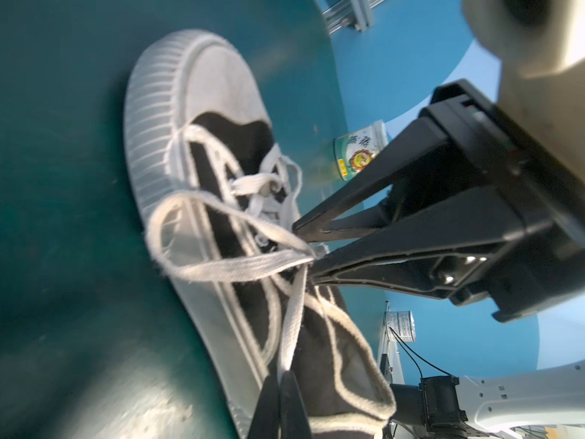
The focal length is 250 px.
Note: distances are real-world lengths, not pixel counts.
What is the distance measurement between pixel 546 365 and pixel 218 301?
0.916 m

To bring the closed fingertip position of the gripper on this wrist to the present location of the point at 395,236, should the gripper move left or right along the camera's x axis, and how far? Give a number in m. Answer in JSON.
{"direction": "right", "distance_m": 0.051}

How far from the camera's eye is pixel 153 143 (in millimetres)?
99

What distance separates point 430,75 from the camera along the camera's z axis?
1.954 ft

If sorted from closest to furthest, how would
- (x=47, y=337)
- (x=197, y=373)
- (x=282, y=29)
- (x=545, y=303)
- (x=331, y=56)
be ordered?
(x=47, y=337)
(x=545, y=303)
(x=197, y=373)
(x=282, y=29)
(x=331, y=56)

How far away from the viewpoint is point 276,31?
0.299 metres

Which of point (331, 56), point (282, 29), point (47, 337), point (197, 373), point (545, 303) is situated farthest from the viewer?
point (331, 56)

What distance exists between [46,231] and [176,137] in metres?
0.054

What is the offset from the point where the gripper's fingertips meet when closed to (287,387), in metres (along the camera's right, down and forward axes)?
(0.005, -0.005, -0.011)

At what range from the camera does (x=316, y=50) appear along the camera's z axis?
0.467 m

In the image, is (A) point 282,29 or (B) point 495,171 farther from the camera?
(A) point 282,29

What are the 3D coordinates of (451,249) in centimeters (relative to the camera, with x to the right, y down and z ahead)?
(6.5, 1.2, 10.5)

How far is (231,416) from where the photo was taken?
0.129 meters

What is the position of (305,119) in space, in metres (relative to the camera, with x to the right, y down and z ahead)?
(0.016, -0.124, 0.341)

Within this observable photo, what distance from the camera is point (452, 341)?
0.692 metres

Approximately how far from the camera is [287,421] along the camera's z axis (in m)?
0.065

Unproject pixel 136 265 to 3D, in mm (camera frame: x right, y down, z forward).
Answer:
(-70, 19, 104)

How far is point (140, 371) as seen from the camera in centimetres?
9.6

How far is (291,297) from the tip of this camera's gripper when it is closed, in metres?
0.034

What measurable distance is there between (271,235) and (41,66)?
0.105 m

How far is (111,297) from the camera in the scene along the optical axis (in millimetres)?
92

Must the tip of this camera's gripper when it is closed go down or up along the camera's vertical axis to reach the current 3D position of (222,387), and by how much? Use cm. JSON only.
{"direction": "down", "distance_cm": 3.3}

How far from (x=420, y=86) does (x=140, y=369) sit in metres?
0.707

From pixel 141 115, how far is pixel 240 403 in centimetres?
13.8

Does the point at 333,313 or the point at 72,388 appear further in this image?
the point at 333,313

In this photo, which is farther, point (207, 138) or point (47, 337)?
point (207, 138)

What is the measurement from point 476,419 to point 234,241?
18.50 inches
